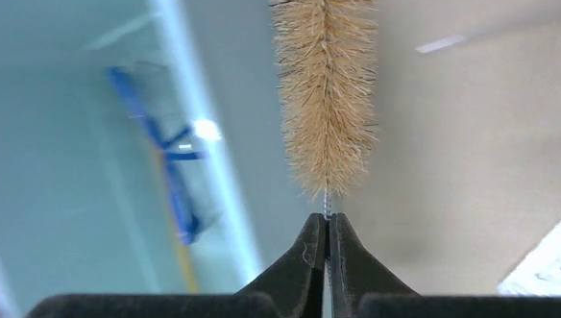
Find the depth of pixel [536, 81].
Somewhere near 23.8cm.
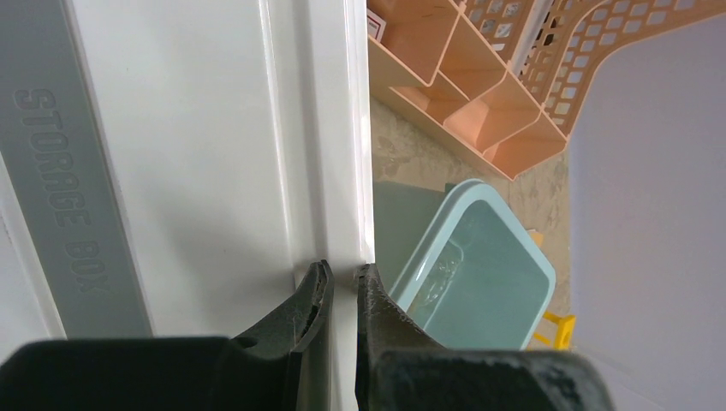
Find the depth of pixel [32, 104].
Somewhere near 11.7cm.
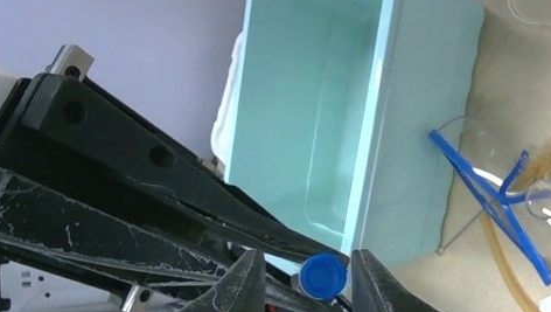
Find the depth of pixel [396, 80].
Somewhere near 38.5cm.
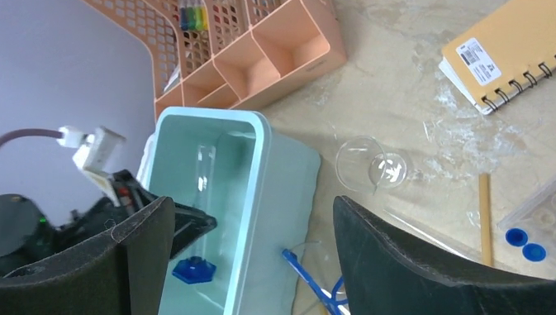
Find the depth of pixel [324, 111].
Somewhere near 49.5cm.
